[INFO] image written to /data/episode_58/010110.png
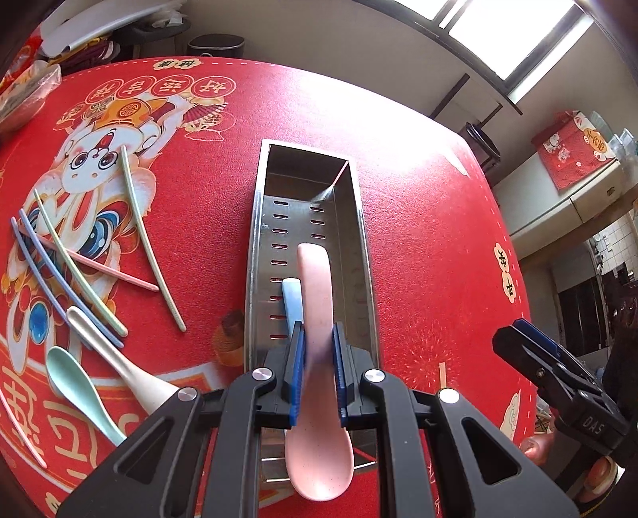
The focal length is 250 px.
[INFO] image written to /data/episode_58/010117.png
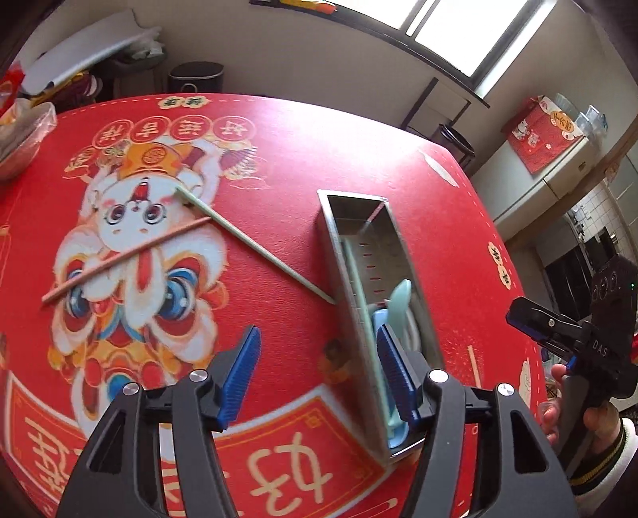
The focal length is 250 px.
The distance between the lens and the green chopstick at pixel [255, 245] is 10 inches.
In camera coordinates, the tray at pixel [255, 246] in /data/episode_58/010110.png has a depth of 7 inches.
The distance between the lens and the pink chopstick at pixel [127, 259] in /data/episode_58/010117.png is 8 inches.
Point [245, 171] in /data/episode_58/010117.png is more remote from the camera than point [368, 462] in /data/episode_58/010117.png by 5 inches.
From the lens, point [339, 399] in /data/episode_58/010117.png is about 8 inches away.
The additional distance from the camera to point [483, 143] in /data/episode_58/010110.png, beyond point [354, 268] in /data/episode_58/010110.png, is 26 inches.
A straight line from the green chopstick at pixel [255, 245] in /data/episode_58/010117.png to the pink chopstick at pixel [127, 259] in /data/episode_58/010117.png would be 5 inches long.
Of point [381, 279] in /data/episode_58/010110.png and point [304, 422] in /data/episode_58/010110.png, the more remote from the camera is point [381, 279] in /data/episode_58/010110.png.
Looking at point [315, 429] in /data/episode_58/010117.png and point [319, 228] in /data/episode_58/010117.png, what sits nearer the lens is point [315, 429] in /data/episode_58/010117.png.
